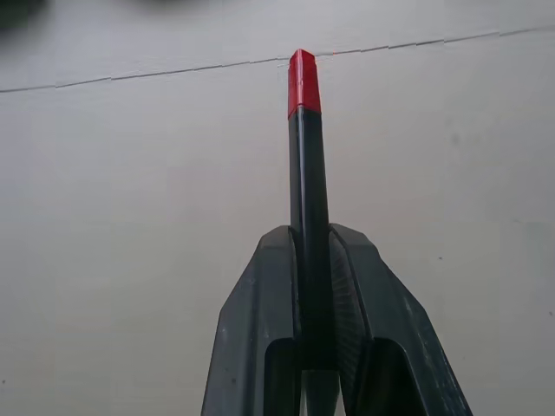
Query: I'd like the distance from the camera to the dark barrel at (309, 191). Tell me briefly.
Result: Approximately 9.5 cm.
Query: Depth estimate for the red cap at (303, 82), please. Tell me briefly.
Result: Depth: 11.4 cm.
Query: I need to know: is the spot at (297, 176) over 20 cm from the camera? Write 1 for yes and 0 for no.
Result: 0
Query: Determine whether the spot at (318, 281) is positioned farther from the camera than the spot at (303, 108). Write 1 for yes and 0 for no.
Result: 0
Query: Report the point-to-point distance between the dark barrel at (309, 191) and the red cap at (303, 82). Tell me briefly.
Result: It's about 4.2 cm.
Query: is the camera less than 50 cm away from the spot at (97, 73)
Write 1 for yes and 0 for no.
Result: 1
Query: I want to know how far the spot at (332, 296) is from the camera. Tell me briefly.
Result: About 7.9 cm.
